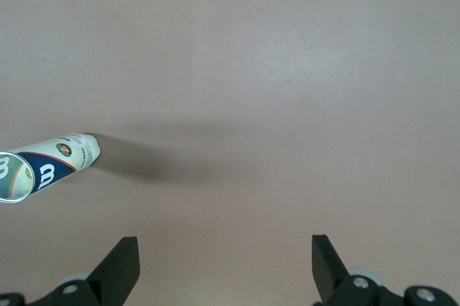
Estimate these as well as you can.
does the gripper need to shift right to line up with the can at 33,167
nope
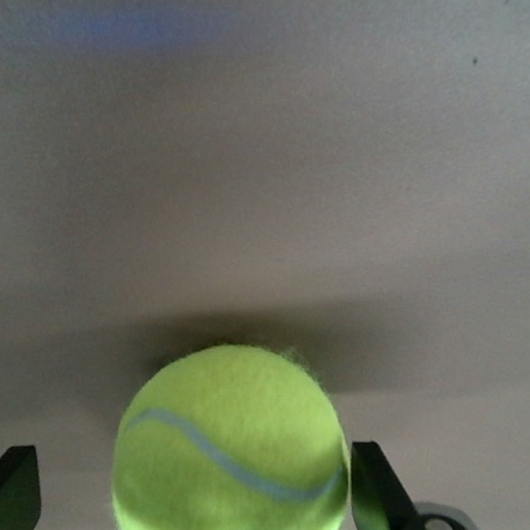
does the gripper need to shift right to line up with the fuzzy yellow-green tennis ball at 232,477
yep
